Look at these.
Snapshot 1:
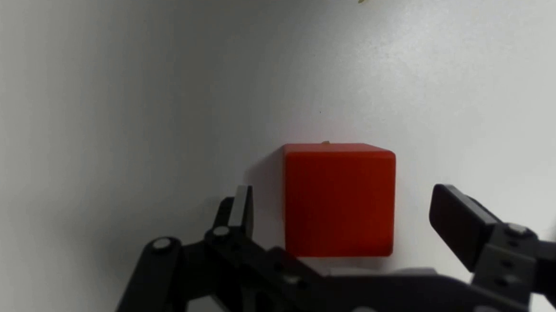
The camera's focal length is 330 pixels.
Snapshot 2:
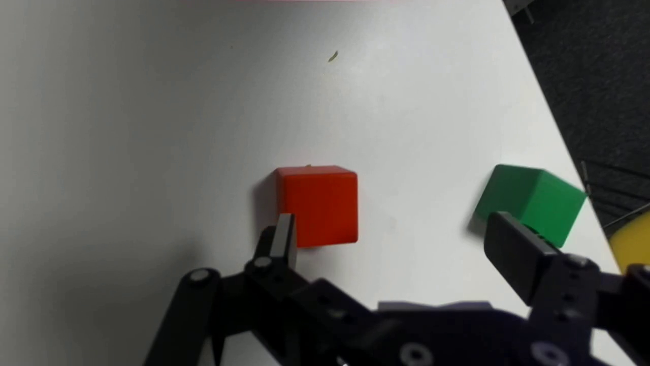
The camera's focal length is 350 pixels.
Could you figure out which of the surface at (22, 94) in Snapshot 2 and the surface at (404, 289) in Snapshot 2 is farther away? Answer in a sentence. Checking the surface at (22, 94) in Snapshot 2 against the surface at (404, 289) in Snapshot 2, the farther from the camera turns out to be the surface at (404, 289) in Snapshot 2.
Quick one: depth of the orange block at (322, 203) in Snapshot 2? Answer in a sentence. Seen from the camera, the orange block at (322, 203) in Snapshot 2 lies at a depth of 22.7 centimetres.
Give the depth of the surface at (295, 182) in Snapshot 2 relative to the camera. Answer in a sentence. Along the camera's viewing axis, the surface at (295, 182) in Snapshot 2 is 22.2 centimetres out.
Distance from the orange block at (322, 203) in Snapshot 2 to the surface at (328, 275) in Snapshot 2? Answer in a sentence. The vector from the surface at (328, 275) in Snapshot 2 to the orange block at (322, 203) in Snapshot 2 has a length of 9.0 centimetres.
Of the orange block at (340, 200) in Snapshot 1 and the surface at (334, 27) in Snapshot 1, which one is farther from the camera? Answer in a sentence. Between the orange block at (340, 200) in Snapshot 1 and the surface at (334, 27) in Snapshot 1, the one that lies farther from the camera is the surface at (334, 27) in Snapshot 1.
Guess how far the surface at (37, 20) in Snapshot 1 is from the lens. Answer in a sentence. Along the camera's viewing axis, the surface at (37, 20) in Snapshot 1 is 18.9 centimetres out.
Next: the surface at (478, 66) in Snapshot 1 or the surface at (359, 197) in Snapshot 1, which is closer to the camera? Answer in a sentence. Looking at the surface at (478, 66) in Snapshot 1 and the surface at (359, 197) in Snapshot 1, the camera sits closer to the surface at (359, 197) in Snapshot 1.
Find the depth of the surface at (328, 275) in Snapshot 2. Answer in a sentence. The surface at (328, 275) in Snapshot 2 lies at roughly 29.0 centimetres from the camera.
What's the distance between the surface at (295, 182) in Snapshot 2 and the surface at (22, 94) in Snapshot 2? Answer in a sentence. The straight-line distance between the surface at (295, 182) in Snapshot 2 and the surface at (22, 94) in Snapshot 2 is 18.9 centimetres.
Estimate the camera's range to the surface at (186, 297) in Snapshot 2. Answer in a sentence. The z-distance from the camera to the surface at (186, 297) in Snapshot 2 is 9.9 centimetres.
